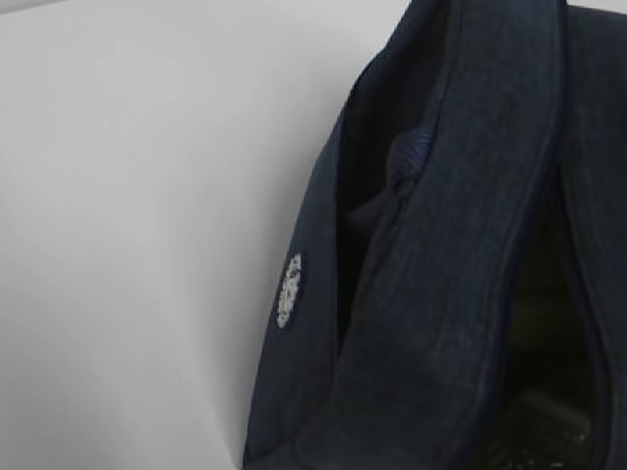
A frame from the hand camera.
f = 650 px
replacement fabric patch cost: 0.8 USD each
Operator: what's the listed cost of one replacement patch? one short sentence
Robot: One replacement patch costs 0.8 USD.
Operator: Looking at this photo, would you say the surface at (615,159) is nearer to the camera than the surface at (5,187)?
Robot: yes
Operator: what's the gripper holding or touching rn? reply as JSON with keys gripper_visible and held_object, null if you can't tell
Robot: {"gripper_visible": false, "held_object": null}
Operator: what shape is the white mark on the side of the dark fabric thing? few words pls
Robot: long, narrow oval
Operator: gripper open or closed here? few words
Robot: can't tell, gripper not in view
Operator: is the surface at (167,176) closer than 54 cm to the camera
Robot: yes
Operator: whether the surface at (495,236) is farther from the viewer than the surface at (42,335)
Robot: no
Operator: Let me know whether the lunch bag near (454,221) is farther from the camera than 40 cm.
Robot: no
